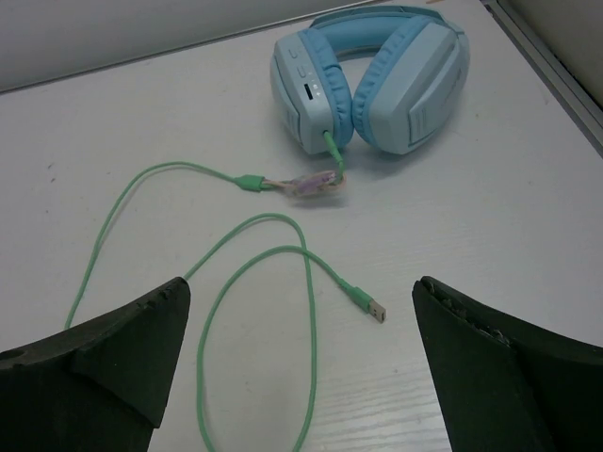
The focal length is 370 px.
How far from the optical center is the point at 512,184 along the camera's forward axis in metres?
0.30

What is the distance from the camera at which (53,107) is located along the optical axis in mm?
498

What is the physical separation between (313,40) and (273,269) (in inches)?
7.69

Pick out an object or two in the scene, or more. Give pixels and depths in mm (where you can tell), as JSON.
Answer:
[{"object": "small pinkish tie", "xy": [316, 185]}, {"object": "USB plug", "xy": [369, 306], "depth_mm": 262}]

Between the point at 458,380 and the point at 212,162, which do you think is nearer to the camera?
the point at 458,380

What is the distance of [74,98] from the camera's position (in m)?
0.50

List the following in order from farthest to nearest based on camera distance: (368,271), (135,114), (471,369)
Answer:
1. (135,114)
2. (368,271)
3. (471,369)

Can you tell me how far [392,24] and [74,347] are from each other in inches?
16.87

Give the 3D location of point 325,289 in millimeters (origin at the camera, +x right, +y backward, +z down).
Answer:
(17, -280, 45)

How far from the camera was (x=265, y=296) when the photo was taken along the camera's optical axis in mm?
286

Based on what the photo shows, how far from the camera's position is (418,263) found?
0.28 m

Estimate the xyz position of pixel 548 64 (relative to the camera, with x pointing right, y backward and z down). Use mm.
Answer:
(252, -376, -169)

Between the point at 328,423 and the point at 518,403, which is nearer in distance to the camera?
the point at 518,403

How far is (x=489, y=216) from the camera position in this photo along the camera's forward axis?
0.939ft

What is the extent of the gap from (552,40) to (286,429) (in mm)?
489

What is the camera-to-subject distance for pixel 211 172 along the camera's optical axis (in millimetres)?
370

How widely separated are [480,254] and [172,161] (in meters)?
0.31

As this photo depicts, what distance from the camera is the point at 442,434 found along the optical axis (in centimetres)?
21.6
